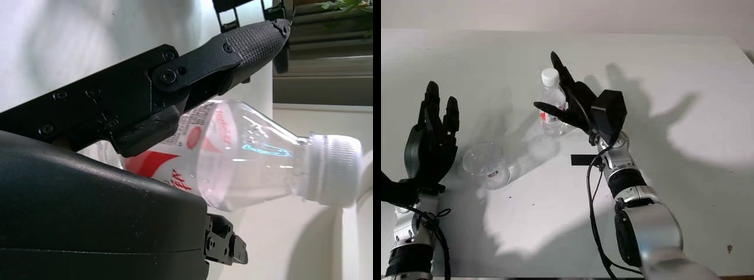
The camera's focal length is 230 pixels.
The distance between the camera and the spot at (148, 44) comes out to 24.3 centimetres.
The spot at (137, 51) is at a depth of 22.7 centimetres.
